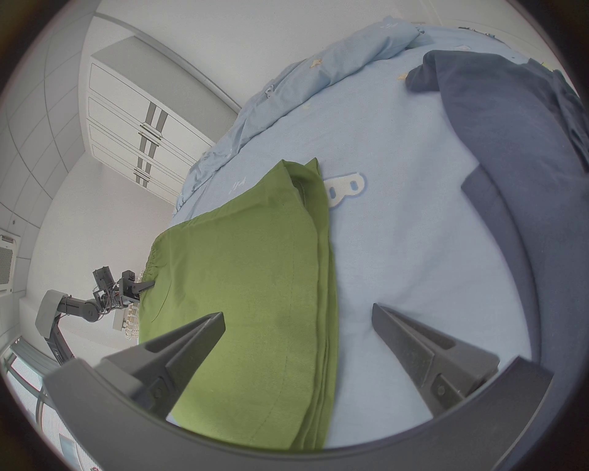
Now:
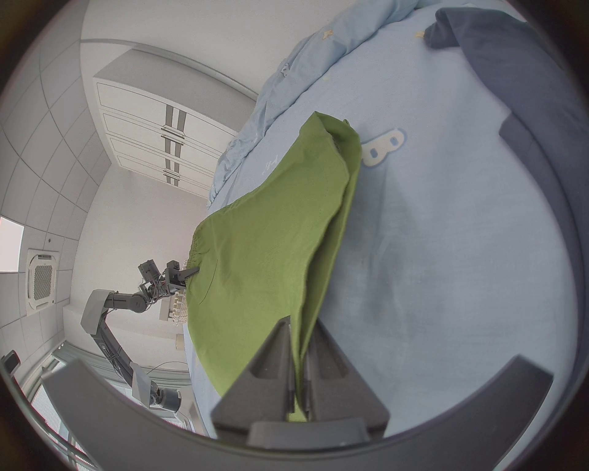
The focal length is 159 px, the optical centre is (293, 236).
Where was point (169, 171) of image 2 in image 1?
[139, 171]
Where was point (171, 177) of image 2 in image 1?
[141, 177]
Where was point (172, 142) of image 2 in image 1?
[148, 141]
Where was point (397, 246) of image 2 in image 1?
[342, 293]
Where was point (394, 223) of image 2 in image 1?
[342, 269]
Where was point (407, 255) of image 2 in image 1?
[351, 303]
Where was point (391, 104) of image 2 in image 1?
[358, 145]
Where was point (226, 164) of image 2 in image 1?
[197, 174]
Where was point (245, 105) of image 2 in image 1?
[227, 117]
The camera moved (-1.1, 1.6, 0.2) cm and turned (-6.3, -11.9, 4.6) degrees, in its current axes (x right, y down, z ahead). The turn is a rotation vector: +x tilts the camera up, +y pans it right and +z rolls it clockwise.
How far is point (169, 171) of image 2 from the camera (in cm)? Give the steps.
Same point in image 1: (139, 171)
Lens distortion: too large to triangulate
Depth by eye ≈ 165.8 cm
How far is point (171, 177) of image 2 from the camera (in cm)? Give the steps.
Same point in image 1: (141, 177)
Lens distortion: too large to triangulate
Depth by eye ≈ 180.0 cm
